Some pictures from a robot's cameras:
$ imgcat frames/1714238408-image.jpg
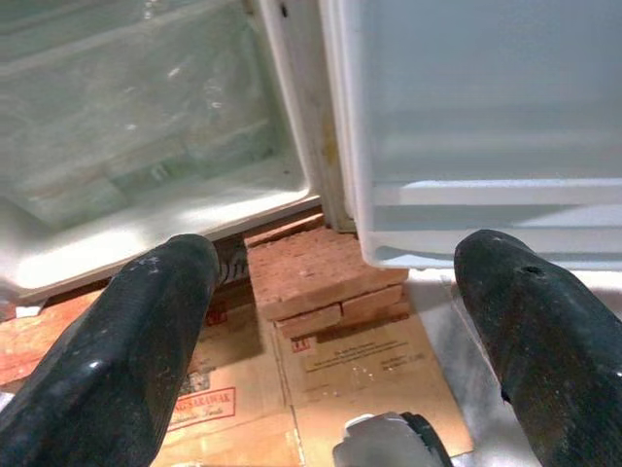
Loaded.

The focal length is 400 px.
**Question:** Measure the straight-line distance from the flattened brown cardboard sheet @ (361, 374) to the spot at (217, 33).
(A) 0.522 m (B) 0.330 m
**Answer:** A

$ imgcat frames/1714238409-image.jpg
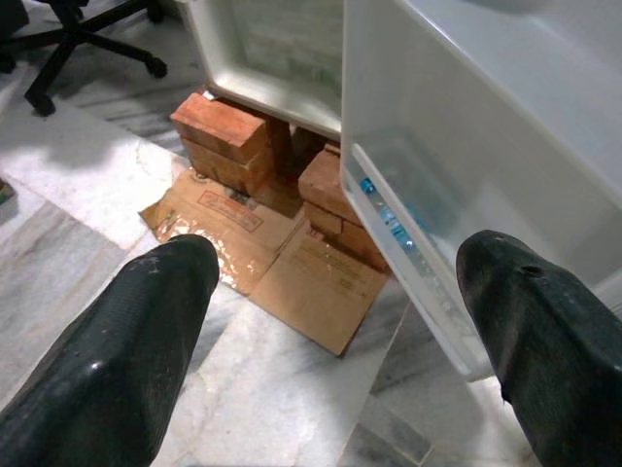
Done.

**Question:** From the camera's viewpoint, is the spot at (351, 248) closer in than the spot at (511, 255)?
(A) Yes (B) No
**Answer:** B

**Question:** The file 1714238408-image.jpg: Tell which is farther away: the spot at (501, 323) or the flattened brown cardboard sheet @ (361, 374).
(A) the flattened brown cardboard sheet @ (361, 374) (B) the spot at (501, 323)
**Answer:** A

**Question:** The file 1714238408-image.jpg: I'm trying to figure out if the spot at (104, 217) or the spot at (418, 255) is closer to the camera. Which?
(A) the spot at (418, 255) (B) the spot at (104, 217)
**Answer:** A

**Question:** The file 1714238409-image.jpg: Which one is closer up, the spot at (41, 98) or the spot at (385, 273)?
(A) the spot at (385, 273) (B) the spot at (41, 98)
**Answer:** A

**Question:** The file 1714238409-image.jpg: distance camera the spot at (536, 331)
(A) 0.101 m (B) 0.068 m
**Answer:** B

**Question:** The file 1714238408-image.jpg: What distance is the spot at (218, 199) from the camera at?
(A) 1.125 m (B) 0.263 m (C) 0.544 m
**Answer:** C

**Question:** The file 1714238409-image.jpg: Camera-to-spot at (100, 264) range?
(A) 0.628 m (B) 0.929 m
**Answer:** B

